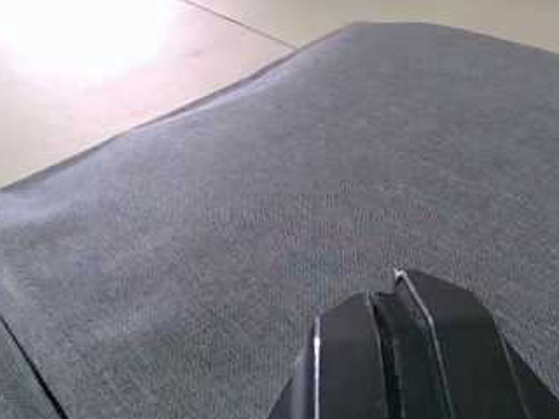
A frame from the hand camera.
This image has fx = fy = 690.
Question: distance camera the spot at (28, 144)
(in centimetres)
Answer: 34.2 centimetres

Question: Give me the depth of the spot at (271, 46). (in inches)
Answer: 14.7 inches

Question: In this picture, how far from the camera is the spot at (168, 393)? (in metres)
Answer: 0.122 metres

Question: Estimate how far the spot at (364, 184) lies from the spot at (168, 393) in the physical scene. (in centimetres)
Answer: 7.5 centimetres

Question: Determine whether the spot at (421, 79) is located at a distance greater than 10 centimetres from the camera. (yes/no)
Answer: Yes

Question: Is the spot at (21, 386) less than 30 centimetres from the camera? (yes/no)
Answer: Yes

